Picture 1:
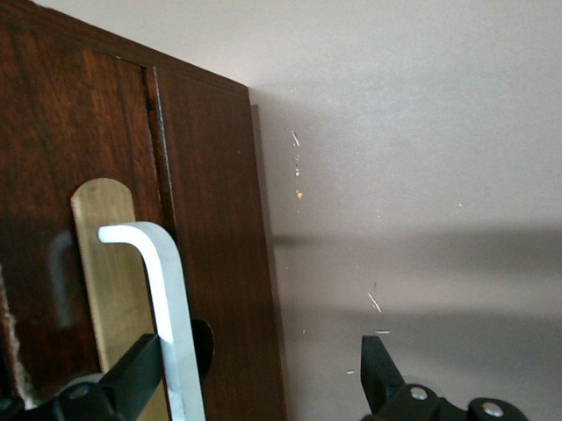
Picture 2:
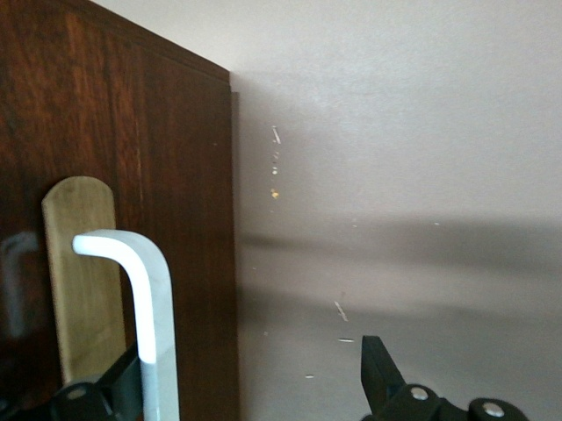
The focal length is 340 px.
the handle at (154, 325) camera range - 4.8 in
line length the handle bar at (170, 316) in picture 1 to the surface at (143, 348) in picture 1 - 0.6 in
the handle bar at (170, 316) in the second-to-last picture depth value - 5.5 in
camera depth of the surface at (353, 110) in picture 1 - 9.8 in
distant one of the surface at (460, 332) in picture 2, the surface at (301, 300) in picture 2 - the surface at (301, 300) in picture 2
